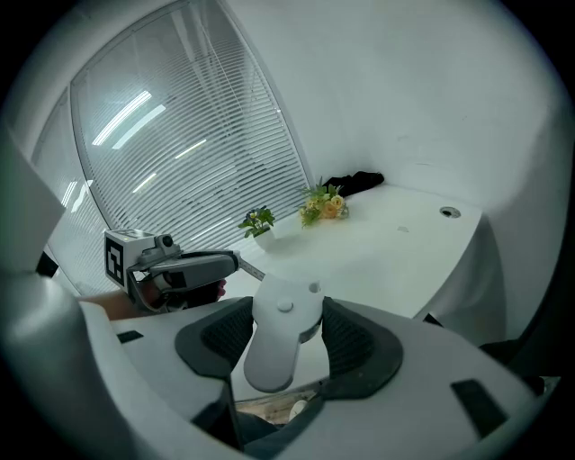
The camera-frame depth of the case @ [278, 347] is 67 mm.
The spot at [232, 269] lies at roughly 141 mm from the camera.
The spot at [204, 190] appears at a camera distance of 554 mm.
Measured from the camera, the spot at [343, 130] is 580 mm away.
